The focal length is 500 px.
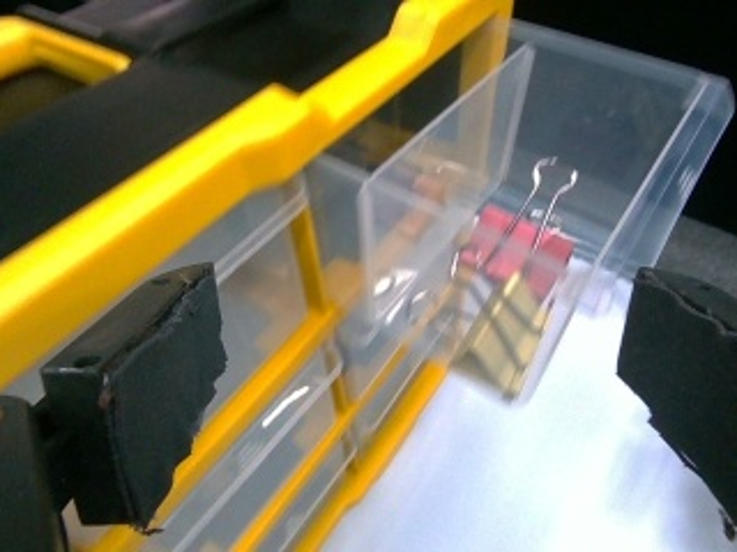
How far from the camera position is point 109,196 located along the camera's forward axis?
4.53 inches

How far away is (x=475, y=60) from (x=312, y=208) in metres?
0.12

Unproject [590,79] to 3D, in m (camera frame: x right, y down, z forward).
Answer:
(0.090, -0.080, 0.200)

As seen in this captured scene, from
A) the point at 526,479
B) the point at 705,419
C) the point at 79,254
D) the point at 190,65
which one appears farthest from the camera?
the point at 526,479

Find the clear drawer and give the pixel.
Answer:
(627, 150)

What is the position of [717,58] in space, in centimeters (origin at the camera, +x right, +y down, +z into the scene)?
(66.8, -41.7, 94.0)

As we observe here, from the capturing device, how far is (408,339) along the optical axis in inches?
7.65

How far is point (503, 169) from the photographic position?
0.25 m

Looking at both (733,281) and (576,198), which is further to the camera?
(733,281)

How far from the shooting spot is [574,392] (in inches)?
16.32

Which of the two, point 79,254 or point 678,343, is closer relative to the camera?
point 678,343

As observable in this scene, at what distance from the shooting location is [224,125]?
131 millimetres

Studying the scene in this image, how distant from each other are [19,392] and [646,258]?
0.15 metres

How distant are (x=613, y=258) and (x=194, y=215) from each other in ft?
0.34

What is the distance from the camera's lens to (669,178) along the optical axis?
14.5cm

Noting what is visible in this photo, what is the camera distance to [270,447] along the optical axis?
0.20 meters

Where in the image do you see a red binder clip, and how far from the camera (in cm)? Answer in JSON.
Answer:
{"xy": [526, 256], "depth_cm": 12.8}

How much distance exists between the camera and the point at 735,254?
1.21 metres

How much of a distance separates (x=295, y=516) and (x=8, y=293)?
21.6 centimetres
